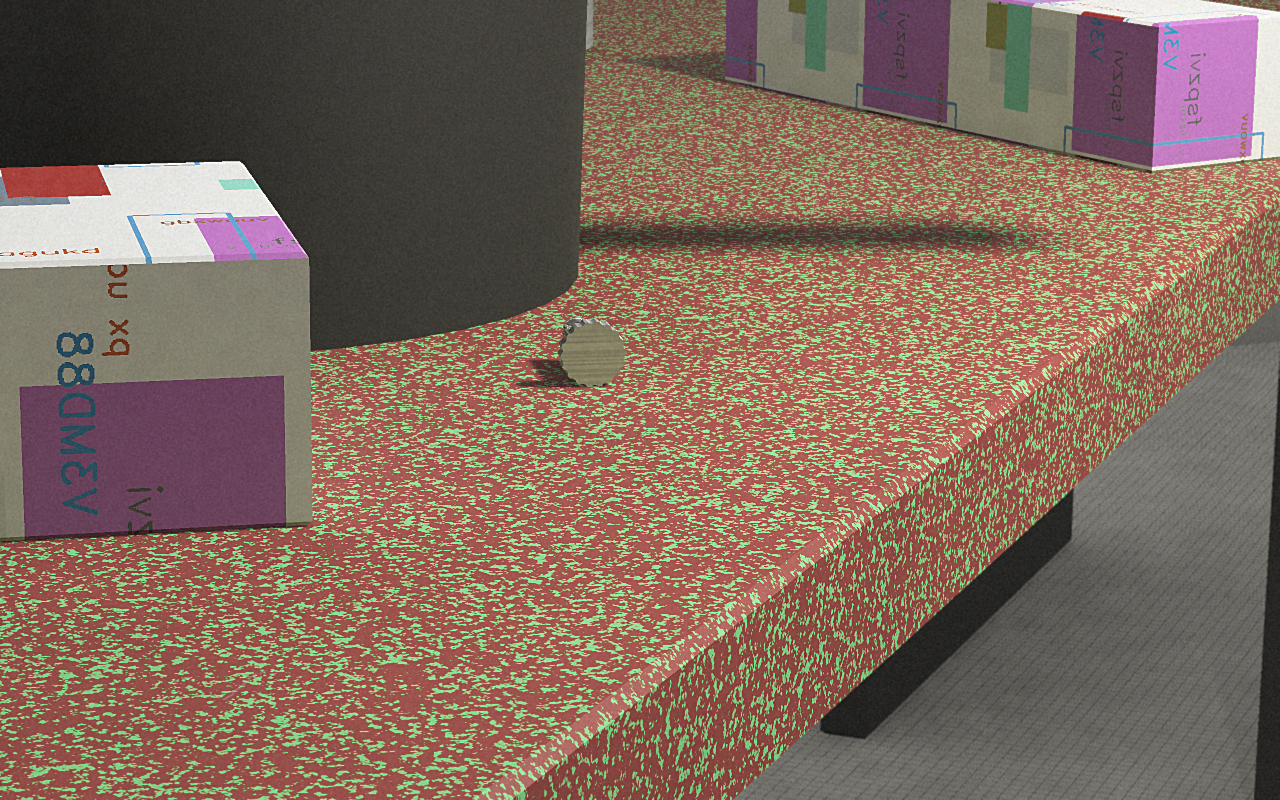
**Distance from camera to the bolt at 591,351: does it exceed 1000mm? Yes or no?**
no

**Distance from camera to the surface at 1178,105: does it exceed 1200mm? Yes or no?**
no

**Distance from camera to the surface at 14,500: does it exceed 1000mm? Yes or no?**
no

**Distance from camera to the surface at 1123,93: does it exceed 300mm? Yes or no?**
yes

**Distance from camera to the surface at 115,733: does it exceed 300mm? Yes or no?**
yes

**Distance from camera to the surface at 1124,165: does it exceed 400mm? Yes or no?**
yes

